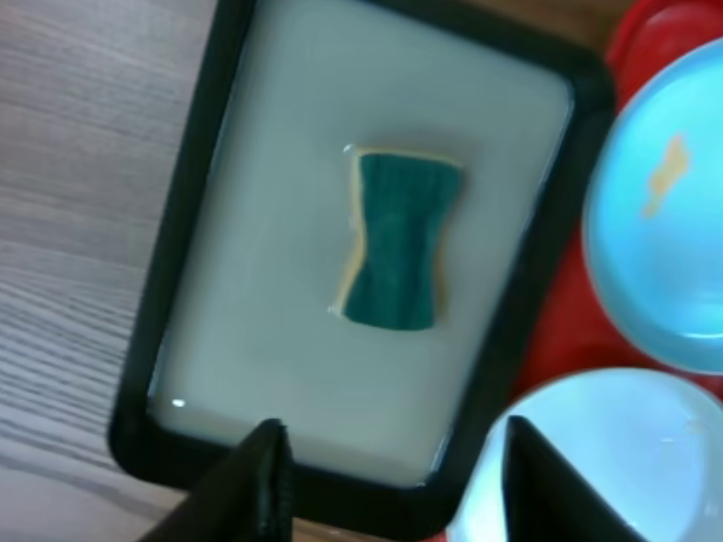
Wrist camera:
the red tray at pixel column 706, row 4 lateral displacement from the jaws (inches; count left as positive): -6
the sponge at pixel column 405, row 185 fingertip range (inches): 7
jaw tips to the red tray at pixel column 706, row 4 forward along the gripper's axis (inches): 10
